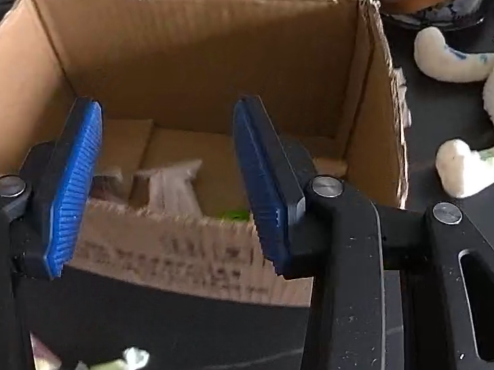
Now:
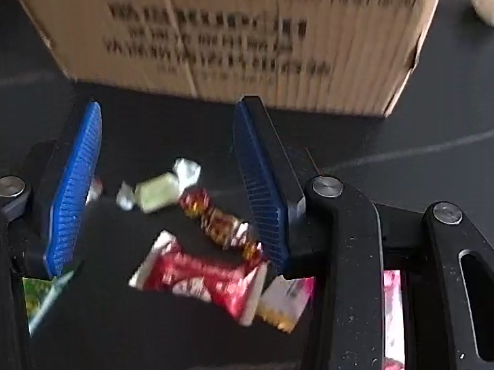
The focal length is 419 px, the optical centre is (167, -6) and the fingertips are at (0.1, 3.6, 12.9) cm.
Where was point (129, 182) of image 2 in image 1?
[84, 361]
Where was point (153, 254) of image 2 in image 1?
out of view
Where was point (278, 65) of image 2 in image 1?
[218, 285]
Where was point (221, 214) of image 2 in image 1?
out of view
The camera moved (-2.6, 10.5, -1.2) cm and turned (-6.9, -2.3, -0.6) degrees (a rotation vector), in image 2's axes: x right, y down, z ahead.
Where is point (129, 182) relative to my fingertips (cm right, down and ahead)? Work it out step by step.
Same point in image 1: (84, 361)
Lens distortion: too large to triangulate
Depth by eye ≈ 24.3 cm
Right of the camera ≈ -2.4 cm
Down from the camera ≈ 11.8 cm
From the fingertips = (right, down, depth) - fingertips = (-2.4, 11.8, 24.3) - (0.1, 3.6, 12.9) = (-2.5, 8.2, 11.4) cm
If I closed now, would that point be between the fingertips? no
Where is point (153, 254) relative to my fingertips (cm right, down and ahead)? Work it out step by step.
Same point in image 1: out of view, so can't triangulate
Depth by eye ≈ 19.3 cm
Right of the camera ≈ -0.7 cm
Down from the camera ≈ 13.9 cm
From the fingertips = (right, down, depth) - fingertips = (-0.7, 13.9, 19.3) - (0.1, 3.6, 12.9) = (-0.8, 10.3, 6.4) cm
If I closed now, would that point be between the fingertips? no
